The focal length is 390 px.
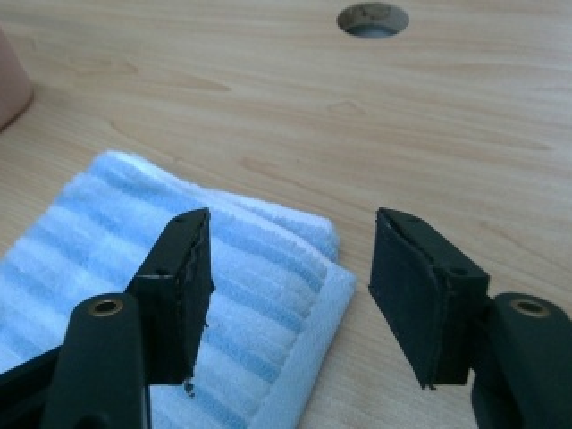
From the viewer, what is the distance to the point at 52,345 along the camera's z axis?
0.421 ft

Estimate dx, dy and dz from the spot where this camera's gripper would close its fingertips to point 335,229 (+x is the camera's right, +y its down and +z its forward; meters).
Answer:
(0.019, -0.002, 0.049)

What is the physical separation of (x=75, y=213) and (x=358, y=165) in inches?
5.23

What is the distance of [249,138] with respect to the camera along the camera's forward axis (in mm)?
211

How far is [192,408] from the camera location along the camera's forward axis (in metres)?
0.118

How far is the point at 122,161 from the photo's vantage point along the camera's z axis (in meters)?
0.165

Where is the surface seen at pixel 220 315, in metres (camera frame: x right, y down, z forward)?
(-0.023, 0.036, 0.135)

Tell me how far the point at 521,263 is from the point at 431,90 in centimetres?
11.3

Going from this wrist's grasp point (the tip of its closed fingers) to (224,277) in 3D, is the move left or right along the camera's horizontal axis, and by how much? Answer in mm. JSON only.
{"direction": "left", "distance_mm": 24}

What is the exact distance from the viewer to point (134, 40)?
0.280 metres

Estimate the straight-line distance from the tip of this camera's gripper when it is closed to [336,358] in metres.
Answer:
0.055

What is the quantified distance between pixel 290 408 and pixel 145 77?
0.726ft

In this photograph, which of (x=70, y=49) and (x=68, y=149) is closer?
(x=68, y=149)

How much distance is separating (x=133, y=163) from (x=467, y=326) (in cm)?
14.1

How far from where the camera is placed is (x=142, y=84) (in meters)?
0.247

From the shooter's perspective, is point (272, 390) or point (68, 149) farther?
point (68, 149)

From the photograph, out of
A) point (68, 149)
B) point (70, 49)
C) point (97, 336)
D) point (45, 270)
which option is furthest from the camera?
point (70, 49)

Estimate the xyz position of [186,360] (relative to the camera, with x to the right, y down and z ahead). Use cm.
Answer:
(-1.9, 2.8, 7.2)

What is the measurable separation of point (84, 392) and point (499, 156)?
0.203m

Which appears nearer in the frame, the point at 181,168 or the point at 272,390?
the point at 272,390

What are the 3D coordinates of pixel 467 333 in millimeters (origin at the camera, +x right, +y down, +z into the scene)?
(33, 22, 73)

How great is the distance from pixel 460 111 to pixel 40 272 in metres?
0.217

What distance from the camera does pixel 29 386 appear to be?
0.059m

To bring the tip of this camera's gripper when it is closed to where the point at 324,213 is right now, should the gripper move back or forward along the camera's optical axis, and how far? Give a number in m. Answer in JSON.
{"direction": "forward", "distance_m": 0.067}

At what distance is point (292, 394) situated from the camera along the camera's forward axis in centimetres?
12.0

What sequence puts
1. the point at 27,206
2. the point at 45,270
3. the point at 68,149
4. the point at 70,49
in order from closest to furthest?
1. the point at 45,270
2. the point at 27,206
3. the point at 68,149
4. the point at 70,49

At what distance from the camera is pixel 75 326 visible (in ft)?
0.199
